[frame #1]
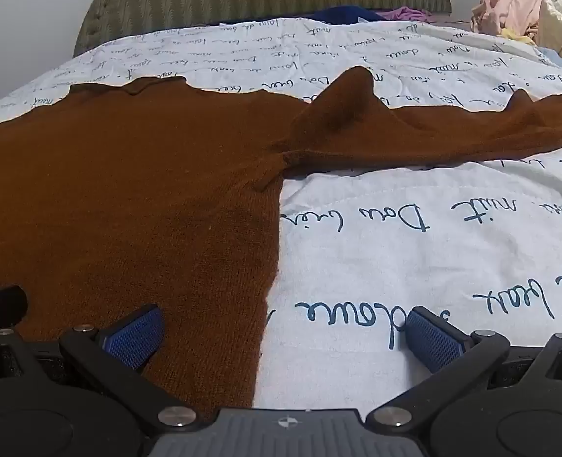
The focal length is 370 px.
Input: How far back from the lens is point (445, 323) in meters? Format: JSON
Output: {"answer_m": 0.106}
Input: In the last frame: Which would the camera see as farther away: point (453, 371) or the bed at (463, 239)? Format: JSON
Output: {"answer": "bed at (463, 239)"}
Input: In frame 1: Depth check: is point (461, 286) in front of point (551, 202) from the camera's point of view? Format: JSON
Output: {"answer": true}
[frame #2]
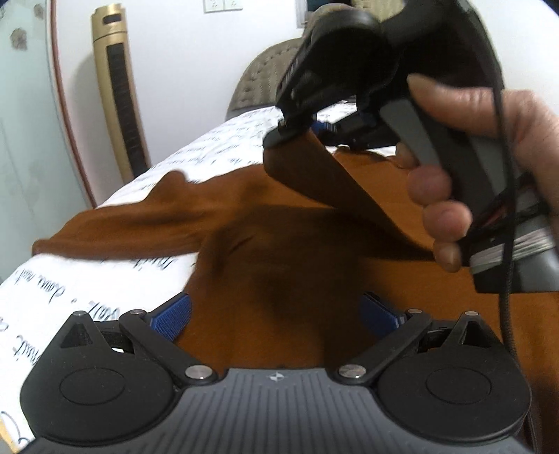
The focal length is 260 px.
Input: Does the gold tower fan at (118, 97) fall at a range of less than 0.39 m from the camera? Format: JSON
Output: {"answer": false}
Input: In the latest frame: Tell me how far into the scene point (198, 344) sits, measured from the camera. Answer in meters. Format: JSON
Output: {"answer_m": 0.146}
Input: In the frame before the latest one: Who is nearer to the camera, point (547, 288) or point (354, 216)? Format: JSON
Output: {"answer": "point (547, 288)"}
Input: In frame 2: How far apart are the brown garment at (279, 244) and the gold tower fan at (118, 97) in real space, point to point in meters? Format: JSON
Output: {"answer_m": 0.823}
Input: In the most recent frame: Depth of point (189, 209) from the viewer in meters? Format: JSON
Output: {"answer_m": 0.257}
